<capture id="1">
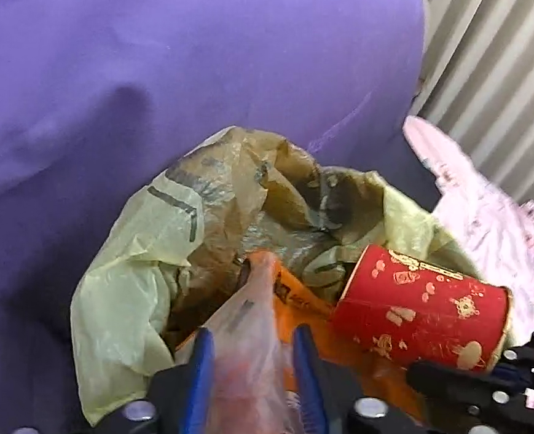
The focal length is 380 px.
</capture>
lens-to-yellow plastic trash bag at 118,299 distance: 12 centimetres
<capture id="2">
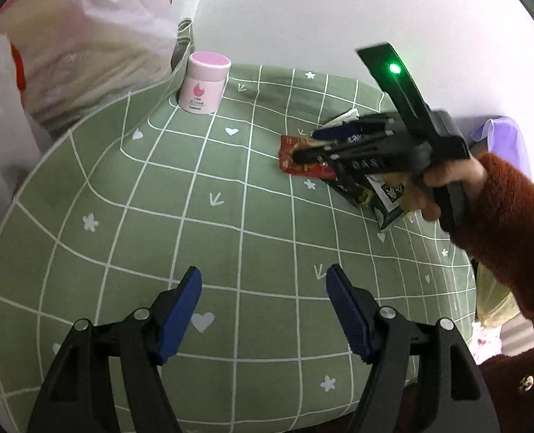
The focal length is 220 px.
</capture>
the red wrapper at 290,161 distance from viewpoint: 24 centimetres
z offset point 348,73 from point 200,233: 12 centimetres
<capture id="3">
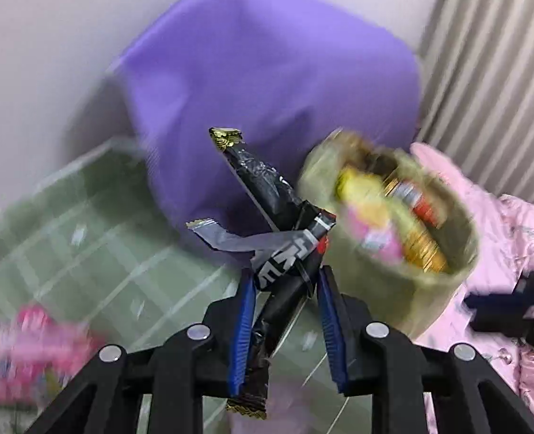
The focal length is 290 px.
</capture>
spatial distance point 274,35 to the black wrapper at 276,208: 24 centimetres
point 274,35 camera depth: 27 centimetres
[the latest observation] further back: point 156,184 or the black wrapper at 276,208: point 156,184
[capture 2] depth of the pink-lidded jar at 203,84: 21 centimetres
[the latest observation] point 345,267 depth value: 25 centimetres
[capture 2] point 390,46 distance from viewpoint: 12 centimetres
